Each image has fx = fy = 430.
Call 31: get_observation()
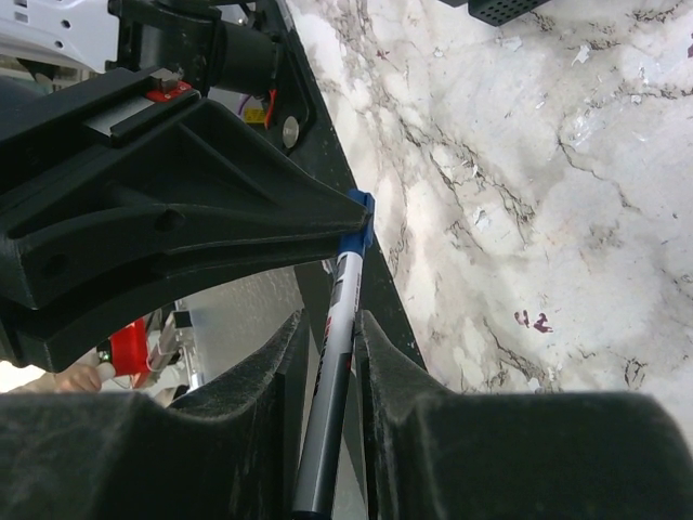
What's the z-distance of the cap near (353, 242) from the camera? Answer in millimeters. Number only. 171
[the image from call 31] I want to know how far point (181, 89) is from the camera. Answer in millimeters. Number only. 162
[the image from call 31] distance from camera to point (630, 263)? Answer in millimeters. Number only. 186
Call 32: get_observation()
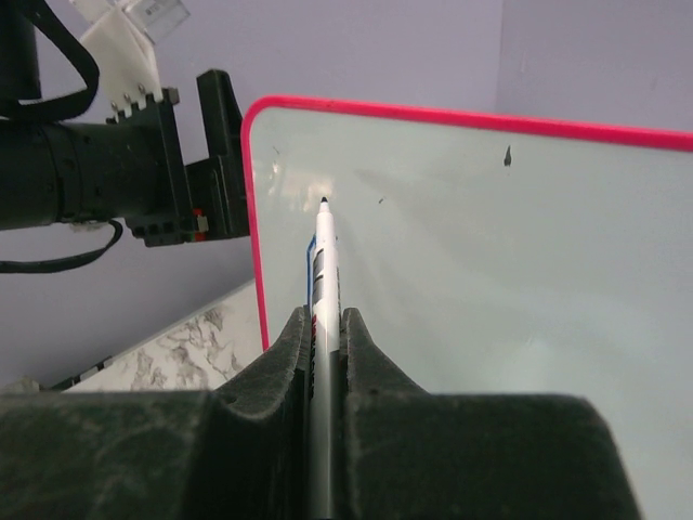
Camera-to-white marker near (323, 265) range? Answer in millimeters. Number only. 147
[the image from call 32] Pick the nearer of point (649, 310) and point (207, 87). point (649, 310)
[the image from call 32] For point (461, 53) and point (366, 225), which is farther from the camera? point (461, 53)
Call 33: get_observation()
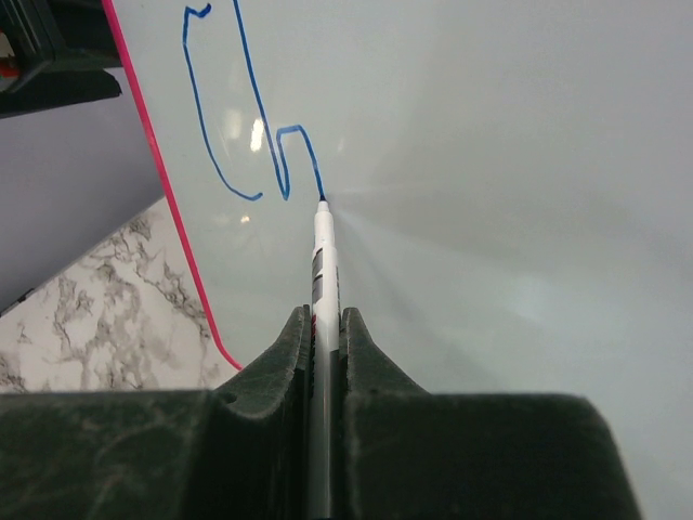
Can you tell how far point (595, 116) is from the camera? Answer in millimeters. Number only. 124
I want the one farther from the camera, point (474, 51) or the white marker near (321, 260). white marker near (321, 260)
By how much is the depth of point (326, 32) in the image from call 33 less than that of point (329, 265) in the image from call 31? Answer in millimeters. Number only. 224
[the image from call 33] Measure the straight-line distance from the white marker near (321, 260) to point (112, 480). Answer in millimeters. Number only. 126
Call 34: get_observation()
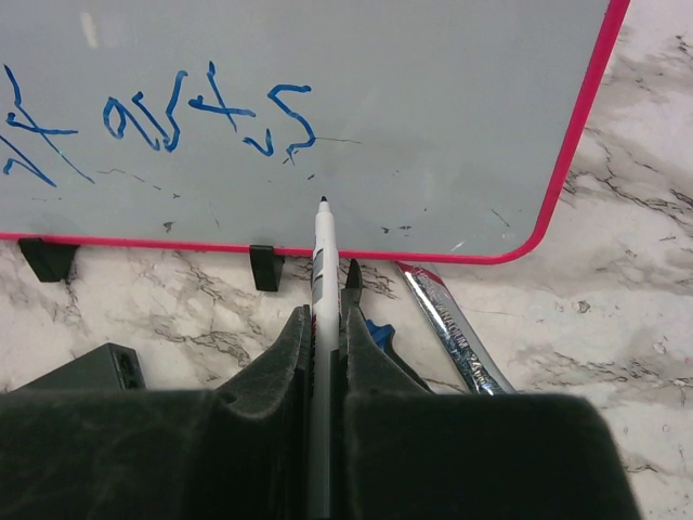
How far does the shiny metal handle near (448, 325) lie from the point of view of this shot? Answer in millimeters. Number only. 231
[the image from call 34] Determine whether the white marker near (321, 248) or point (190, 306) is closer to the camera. white marker near (321, 248)
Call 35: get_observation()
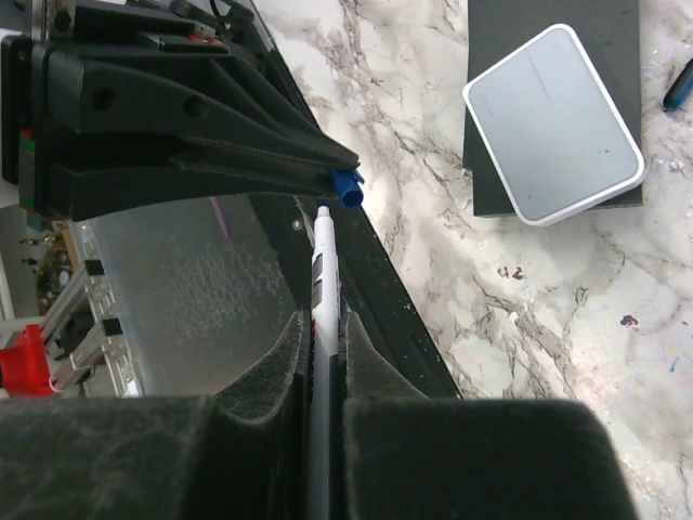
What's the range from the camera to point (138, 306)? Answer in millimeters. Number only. 674
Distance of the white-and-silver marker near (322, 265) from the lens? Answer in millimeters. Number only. 156
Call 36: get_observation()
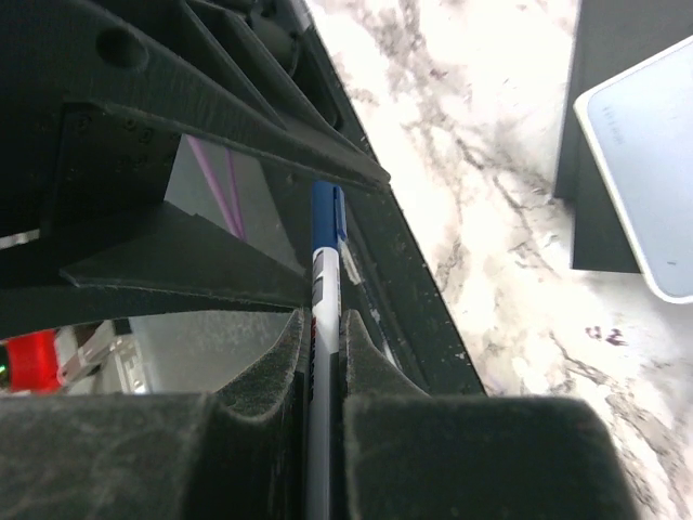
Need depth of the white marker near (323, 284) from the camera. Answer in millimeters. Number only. 147
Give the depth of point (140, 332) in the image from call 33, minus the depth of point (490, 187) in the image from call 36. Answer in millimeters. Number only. 73
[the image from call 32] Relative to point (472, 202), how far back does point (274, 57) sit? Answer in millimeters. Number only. 280
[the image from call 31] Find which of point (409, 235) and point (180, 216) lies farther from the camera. point (409, 235)
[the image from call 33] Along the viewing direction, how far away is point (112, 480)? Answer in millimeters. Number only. 31
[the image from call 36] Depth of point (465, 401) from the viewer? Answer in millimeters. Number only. 35
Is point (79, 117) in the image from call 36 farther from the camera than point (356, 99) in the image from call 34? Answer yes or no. no
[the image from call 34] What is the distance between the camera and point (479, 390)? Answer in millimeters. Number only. 217
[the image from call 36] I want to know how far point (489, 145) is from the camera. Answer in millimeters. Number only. 298
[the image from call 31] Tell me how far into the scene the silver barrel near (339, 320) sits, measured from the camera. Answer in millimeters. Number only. 145
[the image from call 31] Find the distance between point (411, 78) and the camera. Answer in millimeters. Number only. 291
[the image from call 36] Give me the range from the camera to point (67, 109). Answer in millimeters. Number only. 107
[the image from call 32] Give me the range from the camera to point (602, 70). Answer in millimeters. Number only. 487
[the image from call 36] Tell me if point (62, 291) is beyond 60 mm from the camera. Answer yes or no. yes
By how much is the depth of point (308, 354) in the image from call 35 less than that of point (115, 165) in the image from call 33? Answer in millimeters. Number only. 344
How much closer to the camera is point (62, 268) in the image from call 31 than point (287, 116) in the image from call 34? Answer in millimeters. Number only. 66
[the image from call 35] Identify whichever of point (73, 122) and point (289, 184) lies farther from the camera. point (289, 184)
